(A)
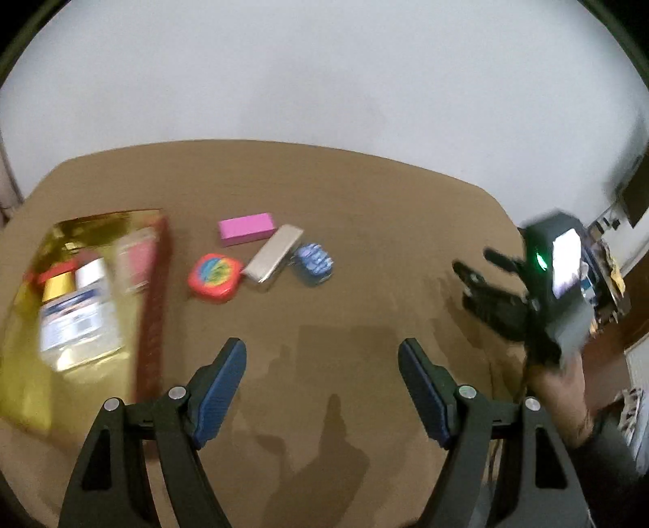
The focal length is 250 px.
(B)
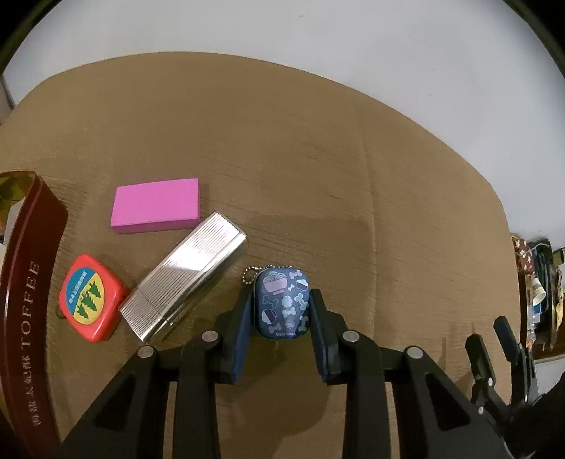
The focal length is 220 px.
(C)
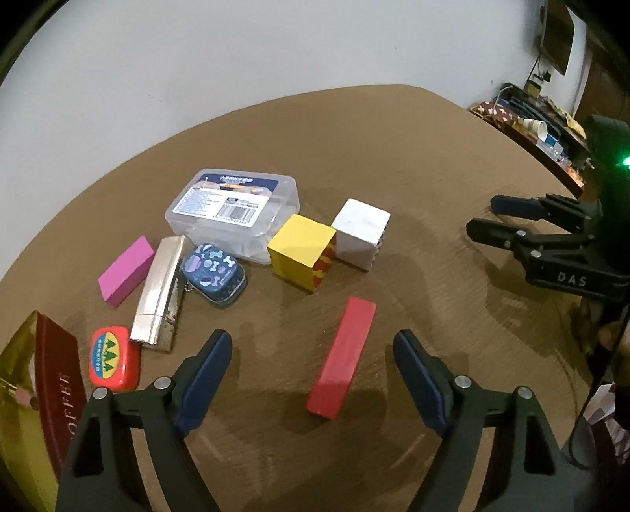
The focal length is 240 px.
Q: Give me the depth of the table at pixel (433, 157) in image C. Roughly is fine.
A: 24 cm
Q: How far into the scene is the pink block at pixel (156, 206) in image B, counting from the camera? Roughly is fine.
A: 12 cm
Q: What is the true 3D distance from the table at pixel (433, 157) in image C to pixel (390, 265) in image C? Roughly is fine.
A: 18 cm
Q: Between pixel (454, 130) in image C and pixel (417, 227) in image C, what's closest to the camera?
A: pixel (417, 227) in image C
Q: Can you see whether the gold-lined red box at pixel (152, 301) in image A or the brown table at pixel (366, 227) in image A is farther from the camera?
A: the brown table
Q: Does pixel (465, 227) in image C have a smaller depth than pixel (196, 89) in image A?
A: yes
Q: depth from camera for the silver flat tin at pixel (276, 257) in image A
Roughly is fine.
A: 25 cm
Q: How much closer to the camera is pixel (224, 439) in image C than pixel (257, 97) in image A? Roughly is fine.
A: 26 cm
